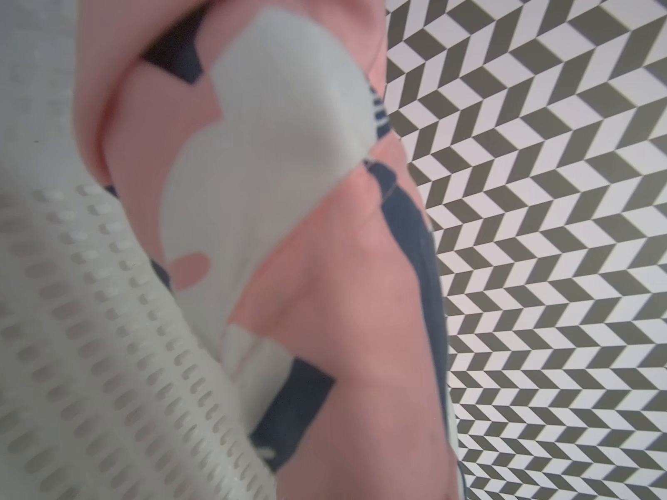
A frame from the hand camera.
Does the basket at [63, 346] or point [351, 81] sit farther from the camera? The basket at [63, 346]
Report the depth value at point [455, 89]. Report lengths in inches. Approx. 11.4 in
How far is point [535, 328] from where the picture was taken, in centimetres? Approx. 37.8 cm
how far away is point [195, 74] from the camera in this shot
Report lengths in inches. Approx. 2.3 in
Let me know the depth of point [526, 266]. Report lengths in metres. Approx. 0.347 m
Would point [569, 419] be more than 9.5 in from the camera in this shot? Yep
